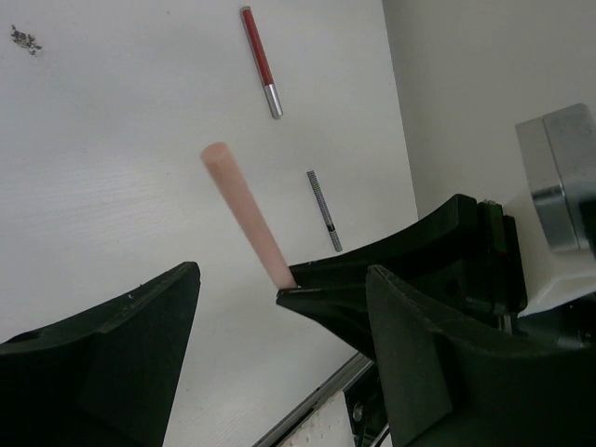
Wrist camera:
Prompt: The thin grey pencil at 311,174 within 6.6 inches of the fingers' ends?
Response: No

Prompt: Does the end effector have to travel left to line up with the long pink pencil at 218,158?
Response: Yes

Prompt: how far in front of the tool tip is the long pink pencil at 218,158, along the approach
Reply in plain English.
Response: Counting only the direction the gripper points, the long pink pencil at 218,158 is ahead of the jaw tips by 4.3 centimeters.

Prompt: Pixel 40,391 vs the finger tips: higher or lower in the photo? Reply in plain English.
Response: In the photo, pixel 40,391 appears lower than the finger tips.

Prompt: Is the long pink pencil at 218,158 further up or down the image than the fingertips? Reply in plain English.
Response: In the image, the long pink pencil at 218,158 appears further up.

